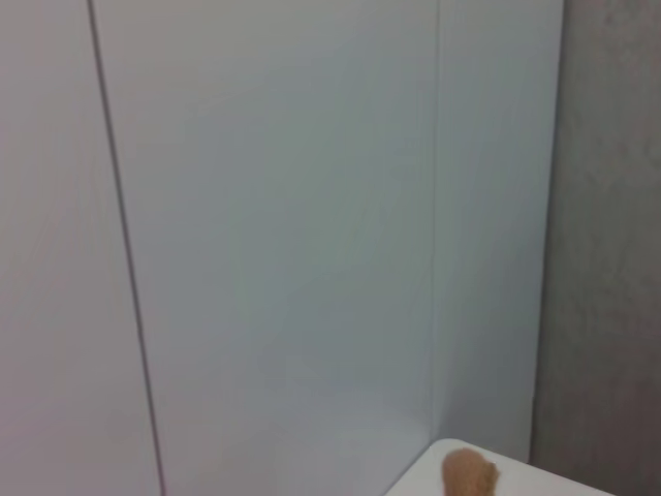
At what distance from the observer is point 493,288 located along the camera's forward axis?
0.88m

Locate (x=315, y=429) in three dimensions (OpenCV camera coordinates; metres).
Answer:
(-0.007, 0.161, 0.569)

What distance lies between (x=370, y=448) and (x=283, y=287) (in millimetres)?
253

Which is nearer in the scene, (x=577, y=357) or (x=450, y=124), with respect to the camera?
(x=450, y=124)

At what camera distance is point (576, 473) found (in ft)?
3.67

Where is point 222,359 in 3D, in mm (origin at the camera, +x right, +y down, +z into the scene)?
(-73, 78, 455)

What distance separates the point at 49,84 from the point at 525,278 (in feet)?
2.67

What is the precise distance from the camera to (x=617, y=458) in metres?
1.07

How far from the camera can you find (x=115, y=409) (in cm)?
38.5

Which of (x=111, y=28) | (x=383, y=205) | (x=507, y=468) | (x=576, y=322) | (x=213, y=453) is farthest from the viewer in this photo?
(x=576, y=322)

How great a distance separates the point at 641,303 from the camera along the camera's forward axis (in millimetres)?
975

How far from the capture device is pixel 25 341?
1.085 ft

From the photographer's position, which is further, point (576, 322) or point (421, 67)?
point (576, 322)

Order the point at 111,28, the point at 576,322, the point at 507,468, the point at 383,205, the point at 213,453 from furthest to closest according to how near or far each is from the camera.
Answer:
the point at 576,322, the point at 507,468, the point at 383,205, the point at 213,453, the point at 111,28

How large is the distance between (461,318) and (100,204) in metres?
0.55

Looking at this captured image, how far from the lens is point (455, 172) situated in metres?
0.72

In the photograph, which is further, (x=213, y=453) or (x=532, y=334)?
(x=532, y=334)

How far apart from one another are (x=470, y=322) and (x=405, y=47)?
1.296ft

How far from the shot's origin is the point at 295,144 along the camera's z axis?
48.3 cm

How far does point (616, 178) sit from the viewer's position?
94.1cm

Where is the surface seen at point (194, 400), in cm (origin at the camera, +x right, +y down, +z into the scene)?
(-8.9, 10.4, 43.9)

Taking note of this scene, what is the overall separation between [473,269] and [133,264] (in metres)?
0.53

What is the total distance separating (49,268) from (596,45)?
0.83 m
